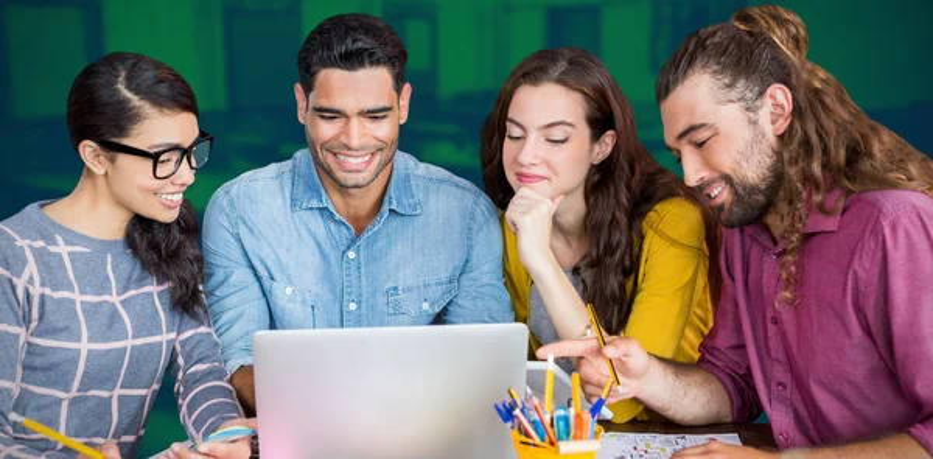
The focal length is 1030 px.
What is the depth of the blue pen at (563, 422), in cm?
149.5
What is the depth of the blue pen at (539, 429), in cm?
150.9
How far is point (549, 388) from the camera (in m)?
1.552
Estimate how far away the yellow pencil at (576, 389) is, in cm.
155.9
